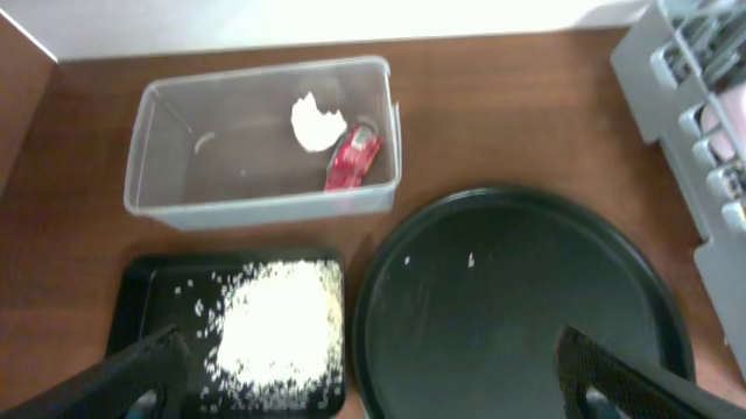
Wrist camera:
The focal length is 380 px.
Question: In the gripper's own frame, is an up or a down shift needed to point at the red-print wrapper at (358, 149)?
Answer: Move the gripper down.

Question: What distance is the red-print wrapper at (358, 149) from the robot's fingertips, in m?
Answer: I'd put it at 0.450 metres.

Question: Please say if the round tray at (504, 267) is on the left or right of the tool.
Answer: The round tray at (504, 267)? right.

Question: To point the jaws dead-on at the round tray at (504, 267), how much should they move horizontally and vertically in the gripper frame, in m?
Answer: Move 0.159 metres to the right and 0.194 metres down.

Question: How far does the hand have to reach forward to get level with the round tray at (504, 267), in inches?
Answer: 12.4 inches or so.

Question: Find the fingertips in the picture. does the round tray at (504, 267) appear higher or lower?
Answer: In the picture, the round tray at (504, 267) appears higher than the fingertips.

